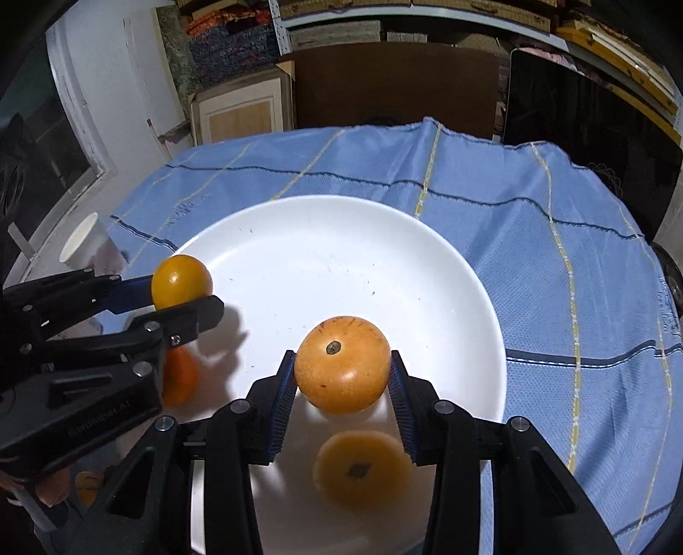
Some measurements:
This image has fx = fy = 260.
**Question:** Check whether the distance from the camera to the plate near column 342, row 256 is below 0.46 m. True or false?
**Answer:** True.

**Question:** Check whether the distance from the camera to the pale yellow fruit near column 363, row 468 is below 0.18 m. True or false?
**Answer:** True.

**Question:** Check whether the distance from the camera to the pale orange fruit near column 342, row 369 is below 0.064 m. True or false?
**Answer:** False.

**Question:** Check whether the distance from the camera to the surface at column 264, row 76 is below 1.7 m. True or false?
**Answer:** True.

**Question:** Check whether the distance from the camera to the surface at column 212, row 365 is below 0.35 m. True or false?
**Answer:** True.

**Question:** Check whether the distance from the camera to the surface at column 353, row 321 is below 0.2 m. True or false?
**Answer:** True.

